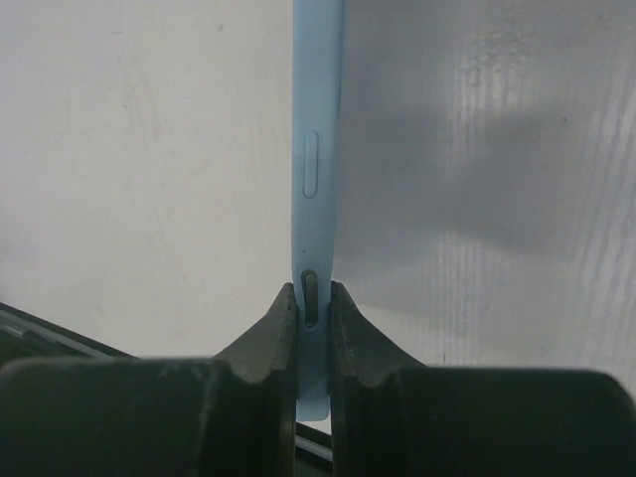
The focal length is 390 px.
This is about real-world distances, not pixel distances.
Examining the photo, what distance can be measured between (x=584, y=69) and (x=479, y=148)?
0.140ft

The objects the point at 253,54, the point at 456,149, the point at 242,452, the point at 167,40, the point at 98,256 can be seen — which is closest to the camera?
the point at 242,452

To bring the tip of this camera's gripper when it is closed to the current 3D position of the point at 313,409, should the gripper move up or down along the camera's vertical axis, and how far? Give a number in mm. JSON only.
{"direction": "down", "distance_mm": 35}

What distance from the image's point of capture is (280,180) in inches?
8.45

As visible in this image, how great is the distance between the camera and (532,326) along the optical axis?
0.572 ft

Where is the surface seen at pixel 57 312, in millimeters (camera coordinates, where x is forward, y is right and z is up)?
(427, -292, -76)

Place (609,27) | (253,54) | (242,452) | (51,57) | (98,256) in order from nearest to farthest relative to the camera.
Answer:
(242,452) → (609,27) → (253,54) → (51,57) → (98,256)

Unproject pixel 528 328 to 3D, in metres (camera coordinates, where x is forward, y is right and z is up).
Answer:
(0.175, 0.095, -0.038)

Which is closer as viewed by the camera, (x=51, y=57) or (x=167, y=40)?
(x=167, y=40)

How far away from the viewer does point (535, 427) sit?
1.21 inches

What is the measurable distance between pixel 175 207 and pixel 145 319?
0.128 meters

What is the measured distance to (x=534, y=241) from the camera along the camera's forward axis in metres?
0.162

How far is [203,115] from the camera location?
22.6cm

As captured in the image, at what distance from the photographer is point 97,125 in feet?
0.910

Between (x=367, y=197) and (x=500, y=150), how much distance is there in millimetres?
63

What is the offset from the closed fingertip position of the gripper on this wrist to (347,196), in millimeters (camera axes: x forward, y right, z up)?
(48, 16, 42)

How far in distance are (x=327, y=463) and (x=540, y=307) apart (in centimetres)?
20.3

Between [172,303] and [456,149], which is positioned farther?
[172,303]

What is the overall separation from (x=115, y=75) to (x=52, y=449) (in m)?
0.277

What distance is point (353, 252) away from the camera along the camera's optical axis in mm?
208

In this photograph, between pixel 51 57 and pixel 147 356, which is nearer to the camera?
pixel 51 57

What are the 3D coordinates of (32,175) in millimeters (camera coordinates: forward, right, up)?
(348, -260, 62)

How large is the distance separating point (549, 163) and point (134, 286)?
12.26 inches

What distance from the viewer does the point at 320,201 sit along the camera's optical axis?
0.111 meters

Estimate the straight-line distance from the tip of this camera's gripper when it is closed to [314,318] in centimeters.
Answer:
3.1

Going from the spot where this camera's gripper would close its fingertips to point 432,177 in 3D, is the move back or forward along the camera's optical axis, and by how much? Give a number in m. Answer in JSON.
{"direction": "forward", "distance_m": 0.024}

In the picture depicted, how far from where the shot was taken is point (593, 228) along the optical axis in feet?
0.490
